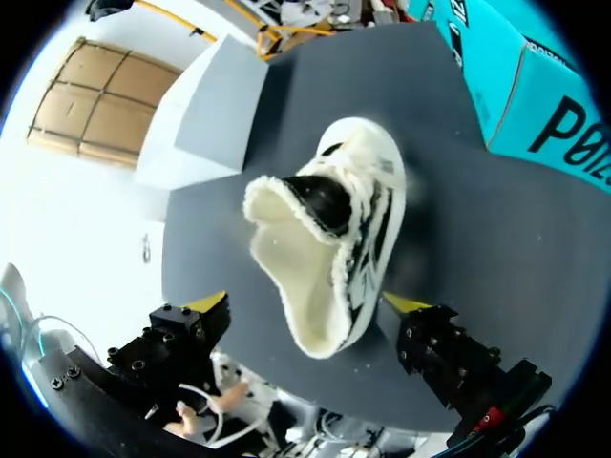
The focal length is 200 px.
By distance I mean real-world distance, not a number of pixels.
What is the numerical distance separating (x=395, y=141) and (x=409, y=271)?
0.15 m

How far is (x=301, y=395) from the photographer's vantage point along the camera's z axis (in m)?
0.23

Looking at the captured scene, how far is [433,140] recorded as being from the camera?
0.601ft

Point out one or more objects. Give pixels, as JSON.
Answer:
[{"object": "shoebox", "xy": [516, 76]}, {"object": "white shoe", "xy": [339, 248]}]

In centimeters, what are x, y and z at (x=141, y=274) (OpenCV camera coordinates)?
(-118.7, 34.7, 107.9)

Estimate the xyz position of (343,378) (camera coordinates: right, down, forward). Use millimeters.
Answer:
(48, 197, 205)

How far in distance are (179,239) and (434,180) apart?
0.56 meters

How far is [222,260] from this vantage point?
34.9cm

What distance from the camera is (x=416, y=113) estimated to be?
0.20 m

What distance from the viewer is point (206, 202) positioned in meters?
0.40

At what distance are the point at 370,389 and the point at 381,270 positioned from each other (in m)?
0.17

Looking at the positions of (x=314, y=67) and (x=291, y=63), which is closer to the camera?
(x=314, y=67)

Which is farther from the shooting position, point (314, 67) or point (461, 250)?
point (314, 67)

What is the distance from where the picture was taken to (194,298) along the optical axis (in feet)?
1.32

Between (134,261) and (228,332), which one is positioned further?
(134,261)

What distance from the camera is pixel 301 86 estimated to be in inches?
11.80

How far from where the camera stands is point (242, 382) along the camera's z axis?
48.90 inches

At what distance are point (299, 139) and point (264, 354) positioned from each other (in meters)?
0.34
